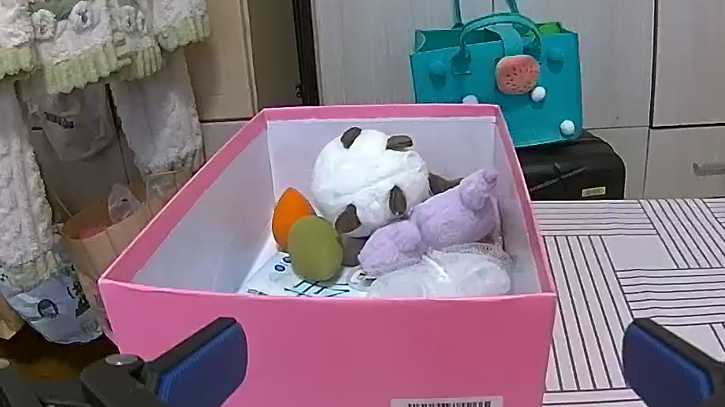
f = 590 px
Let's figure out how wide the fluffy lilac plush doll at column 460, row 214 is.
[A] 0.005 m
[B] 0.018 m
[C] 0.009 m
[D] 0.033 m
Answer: D
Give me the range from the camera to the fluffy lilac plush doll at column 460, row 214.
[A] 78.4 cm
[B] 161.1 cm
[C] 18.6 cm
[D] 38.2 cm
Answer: D
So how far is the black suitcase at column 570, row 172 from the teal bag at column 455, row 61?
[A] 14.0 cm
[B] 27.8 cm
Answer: B
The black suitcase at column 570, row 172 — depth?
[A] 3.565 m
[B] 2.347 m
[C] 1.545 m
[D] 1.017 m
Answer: D
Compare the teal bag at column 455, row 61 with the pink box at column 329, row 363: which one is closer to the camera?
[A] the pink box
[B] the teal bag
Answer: A
